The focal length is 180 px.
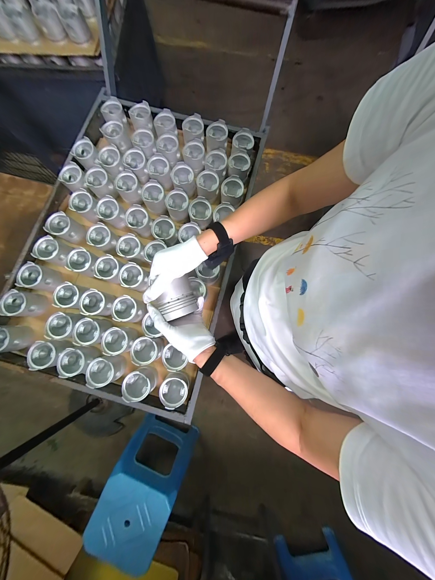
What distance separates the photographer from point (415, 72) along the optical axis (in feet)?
0.553

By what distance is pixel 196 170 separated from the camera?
2.386 feet

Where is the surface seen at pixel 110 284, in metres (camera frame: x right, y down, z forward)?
(-0.407, -0.020, 0.699)

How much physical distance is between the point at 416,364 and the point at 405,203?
126 mm

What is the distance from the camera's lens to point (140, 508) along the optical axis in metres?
0.730

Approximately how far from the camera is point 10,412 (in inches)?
43.72

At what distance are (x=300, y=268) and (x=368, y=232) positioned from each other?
3.14 inches

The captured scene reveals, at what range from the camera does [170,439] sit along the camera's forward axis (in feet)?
3.244

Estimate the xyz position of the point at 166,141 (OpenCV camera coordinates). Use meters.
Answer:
(-0.198, -0.572, 0.711)

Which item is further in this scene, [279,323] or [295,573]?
[295,573]

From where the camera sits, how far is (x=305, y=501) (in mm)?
1178

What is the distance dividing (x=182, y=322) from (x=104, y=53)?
3.624ft

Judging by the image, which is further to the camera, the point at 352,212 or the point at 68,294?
the point at 68,294

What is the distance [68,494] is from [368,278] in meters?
1.736

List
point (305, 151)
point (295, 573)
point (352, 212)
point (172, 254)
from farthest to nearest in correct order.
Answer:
point (305, 151)
point (295, 573)
point (172, 254)
point (352, 212)

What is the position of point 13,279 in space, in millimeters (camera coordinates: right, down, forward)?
(-705, -36, 638)

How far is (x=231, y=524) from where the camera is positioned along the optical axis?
3.353 ft

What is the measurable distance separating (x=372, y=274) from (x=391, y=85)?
205 mm

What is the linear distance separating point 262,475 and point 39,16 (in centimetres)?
253.9

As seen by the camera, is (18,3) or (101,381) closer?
(101,381)

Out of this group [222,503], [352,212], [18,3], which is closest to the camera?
[352,212]

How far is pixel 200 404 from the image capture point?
3.871 feet

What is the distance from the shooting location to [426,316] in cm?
12.7
